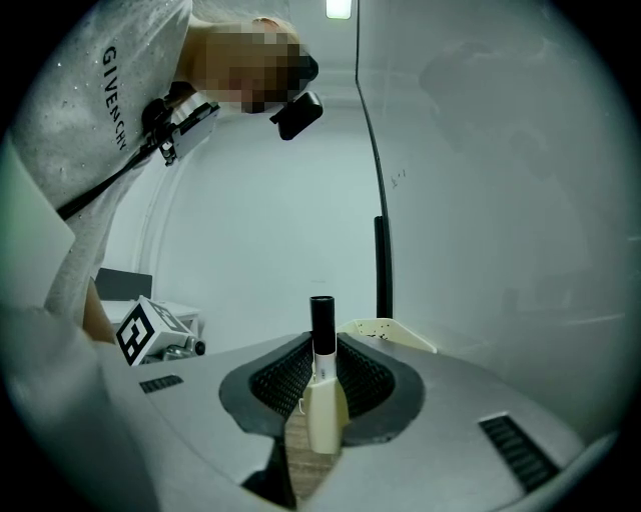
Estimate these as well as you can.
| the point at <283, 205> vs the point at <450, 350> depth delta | 1.36 m |
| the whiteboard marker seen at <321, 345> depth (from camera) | 0.10 m |
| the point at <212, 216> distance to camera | 1.42 m |
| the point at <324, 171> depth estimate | 1.51 m |
